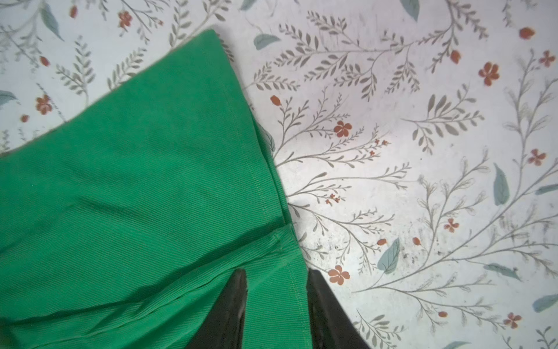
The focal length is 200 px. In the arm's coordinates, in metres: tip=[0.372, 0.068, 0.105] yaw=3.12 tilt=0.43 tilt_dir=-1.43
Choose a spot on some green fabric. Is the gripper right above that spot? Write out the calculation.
Green fabric: at (142, 199)
Going straight down, the gripper lands at: (282, 225)
Gap right in the picture ≈ -0.131 m
Gap up in the picture ≈ 0.021 m
Picture right, in the arm's axes = (cos(yaw), sin(yaw)) = (cos(3.12), sin(3.12)) = (-1.000, 0.022)
Picture up, in the arm's axes = (-sin(yaw), cos(yaw)) = (-0.022, -1.000)
Move = gap right · picture right + gap up · picture up = -0.131 · (-1.000, 0.022) + 0.021 · (-0.022, -1.000) = (0.131, -0.024) m
Goal = tip + move = (0.372, 0.068) + (0.131, -0.024) = (0.503, 0.044) m
Distance to move = √(0.131² + (-0.024)²) = 0.133 m
Lined up (within 0.02 m)? 0.133 ≥ 0.02, so no
